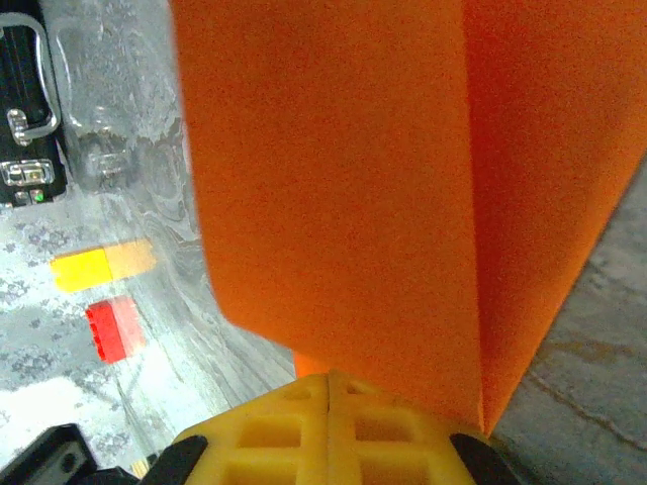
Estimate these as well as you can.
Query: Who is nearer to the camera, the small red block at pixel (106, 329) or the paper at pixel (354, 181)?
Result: The paper, it seems.
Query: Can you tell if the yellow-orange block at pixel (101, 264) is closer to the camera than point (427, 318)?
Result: No.
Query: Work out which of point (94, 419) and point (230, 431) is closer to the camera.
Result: Pretty sure it's point (230, 431).
